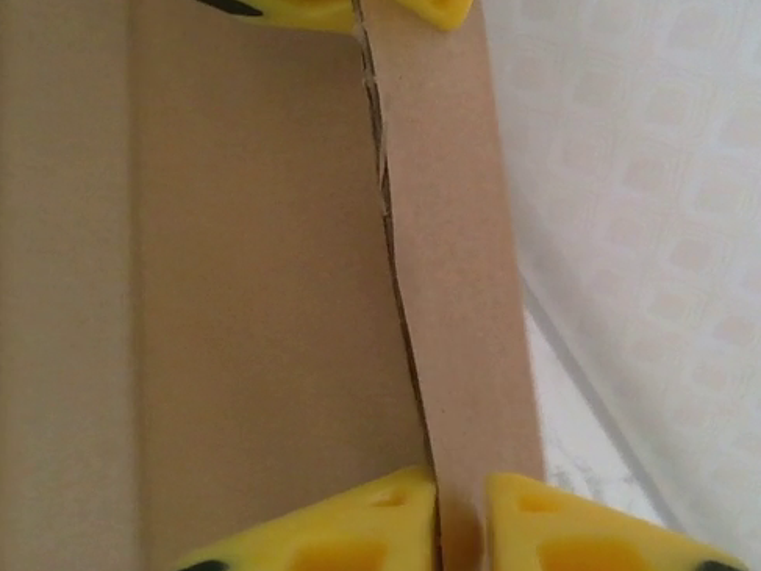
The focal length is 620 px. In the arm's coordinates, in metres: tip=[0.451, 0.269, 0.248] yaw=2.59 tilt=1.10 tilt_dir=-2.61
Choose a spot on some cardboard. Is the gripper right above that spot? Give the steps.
Cardboard: at (185, 333)
Where the gripper would land: (464, 499)
Offset right in the image: about -0.021 m
Offset up in the image: about 0.045 m
Image right, in the arm's axes = (cos(yaw), sin(yaw)) = (cos(2.59), sin(2.59)) = (-0.852, 0.524)
Image up, in the arm's axes = (-sin(yaw), cos(yaw)) = (-0.524, -0.852)
Move = offset right * image right + offset up * image up = -0.021 * (-0.852, 0.524) + 0.045 * (-0.524, -0.852) = (-0.006, -0.049) m
New position = tip + move = (0.451, 0.269) + (-0.006, -0.049) = (0.445, 0.220) m
Length of the move = sqrt((-0.006)^2 + (-0.049)^2) = 0.049 m
Lined up (within 0.02 m)? 0.049 >= 0.02, so no
